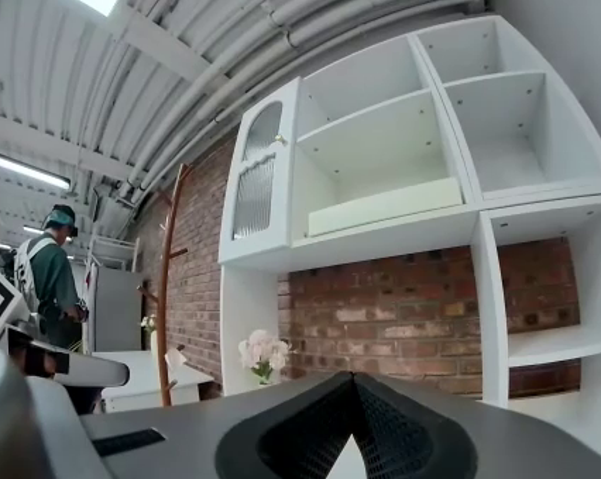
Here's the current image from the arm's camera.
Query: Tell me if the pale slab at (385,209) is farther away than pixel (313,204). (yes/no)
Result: no
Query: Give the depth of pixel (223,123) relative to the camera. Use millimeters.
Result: Estimated at 1786 millimeters.
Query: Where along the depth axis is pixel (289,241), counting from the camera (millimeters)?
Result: 527 millimeters, roughly.
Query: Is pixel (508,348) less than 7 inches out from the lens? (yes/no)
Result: no
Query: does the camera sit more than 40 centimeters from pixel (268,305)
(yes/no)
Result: yes
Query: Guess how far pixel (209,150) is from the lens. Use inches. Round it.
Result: That's 79 inches.
